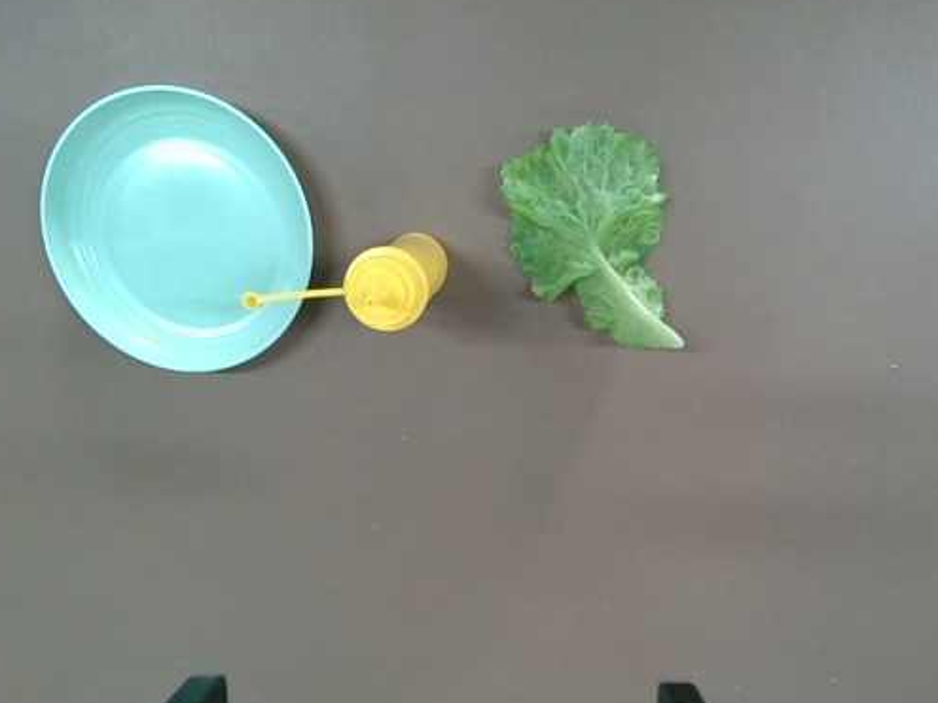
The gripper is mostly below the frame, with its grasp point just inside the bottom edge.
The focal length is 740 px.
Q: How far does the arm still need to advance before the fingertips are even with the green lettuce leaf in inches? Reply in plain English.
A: Moving straight along its axis, the tool tip reaches the level of the green lettuce leaf after 14.5 in.
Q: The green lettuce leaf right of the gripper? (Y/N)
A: Y
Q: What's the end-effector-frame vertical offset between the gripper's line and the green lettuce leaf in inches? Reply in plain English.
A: In the tool frame, the up-or-down offset from the tool line to the green lettuce leaf is 7.2 in up.
